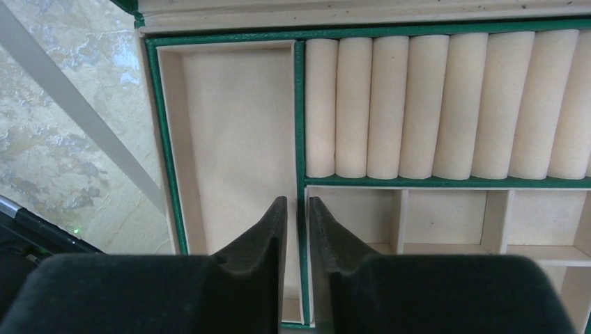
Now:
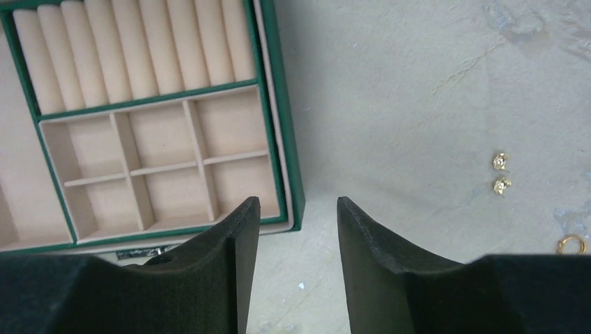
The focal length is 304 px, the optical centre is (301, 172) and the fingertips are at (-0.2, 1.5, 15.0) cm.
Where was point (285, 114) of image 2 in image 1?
out of view
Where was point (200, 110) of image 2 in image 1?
[516, 198]
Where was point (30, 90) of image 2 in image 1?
[303, 144]
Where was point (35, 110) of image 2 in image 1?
[303, 171]
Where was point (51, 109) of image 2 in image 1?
[325, 172]
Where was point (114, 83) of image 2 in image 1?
[422, 155]
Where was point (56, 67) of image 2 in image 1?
[347, 121]
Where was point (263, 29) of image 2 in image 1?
out of view
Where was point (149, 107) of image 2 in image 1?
[459, 189]
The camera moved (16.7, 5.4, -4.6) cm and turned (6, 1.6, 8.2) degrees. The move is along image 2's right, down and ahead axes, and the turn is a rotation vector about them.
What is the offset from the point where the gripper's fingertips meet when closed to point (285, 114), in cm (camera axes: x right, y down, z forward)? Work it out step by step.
Match in image 1: out of view, so can't triangulate
Depth ≈ 19.1 cm
Right of the camera = (x − centre x) × depth ÷ focal length = (285 − 301) × 19.1 ÷ 304 = -1.0 cm
Down from the camera = (y − centre y) × depth ÷ focal length = (114 − 172) × 19.1 ÷ 304 = -3.6 cm
Offset = (right, down, depth) − fingertips = (-1.0, -3.6, 19.1) − (-0.2, 1.5, 15.0) = (-0.8, -5.1, 4.1) cm
Between the fingers? no
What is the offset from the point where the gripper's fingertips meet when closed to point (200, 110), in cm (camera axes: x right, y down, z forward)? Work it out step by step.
Match in image 1: (516, 198)
Lens distortion: small
With the camera's turn undone = (516, 198) rotated by (-6, -1.6, -8.2) degrees = (509, 199)
Disparity in x = 509 − 200 = 309 px
Pixels from centre = 509 − 301 = 208 px
Depth = (focal length × move right − pixels from centre × move ahead) ÷ disparity = (304 × 16.7 − 208 × (-4.6)) ÷ 309 = (5076.8 − (-956.8)) ÷ 309 = 6033.6 ÷ 309 = 19.5 cm
Right of the camera = (x − centre x) × depth ÷ focal length = (200 − 301) × 19.5 ÷ 304 = -6.5 cm
Down from the camera = (y − centre y) × depth ÷ focal length = (110 − 172) × 19.5 ÷ 304 = -4.0 cm
Offset = (right, down, depth) − fingertips = (-6.5, -4.0, 19.5) − (-0.2, 1.5, 15.0) = (-6.3, -5.5, 4.5) cm
Between the fingers? no
